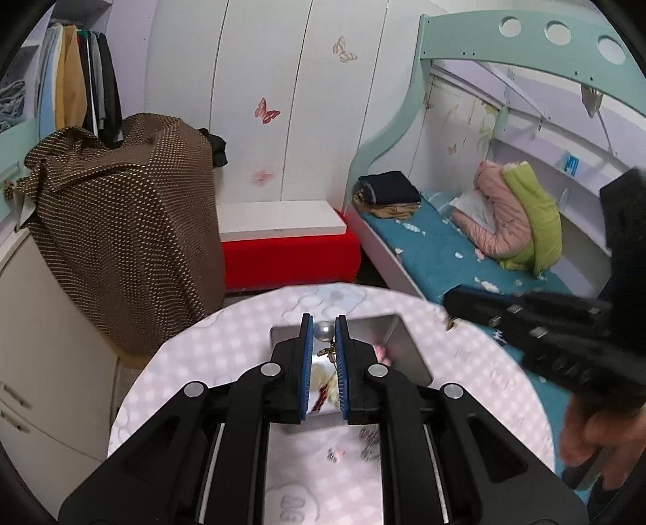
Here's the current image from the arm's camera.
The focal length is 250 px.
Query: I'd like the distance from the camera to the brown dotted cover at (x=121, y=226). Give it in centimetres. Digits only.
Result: 42
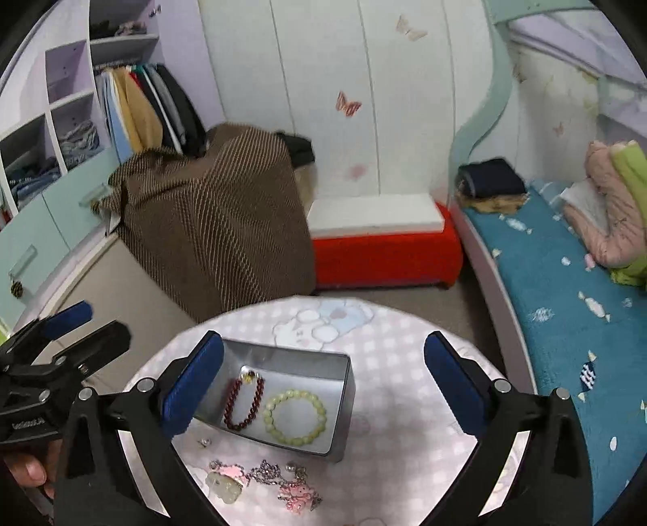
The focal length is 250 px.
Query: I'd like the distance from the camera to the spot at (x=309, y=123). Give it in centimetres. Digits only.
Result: 108
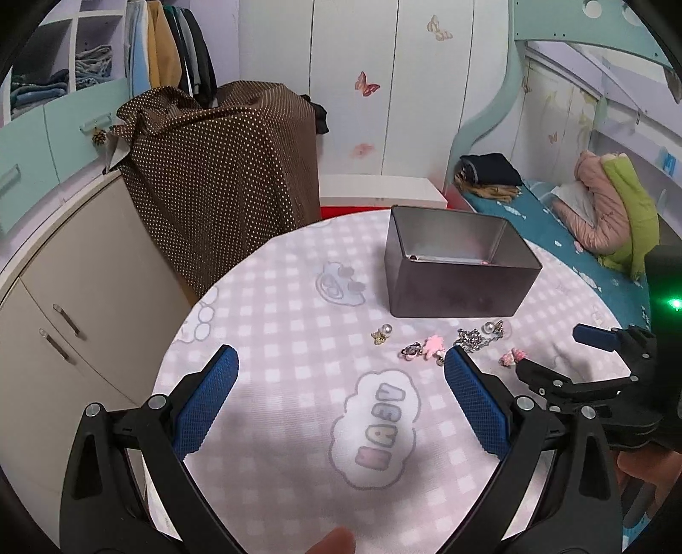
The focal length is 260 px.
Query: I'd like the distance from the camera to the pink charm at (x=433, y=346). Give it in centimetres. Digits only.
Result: 21
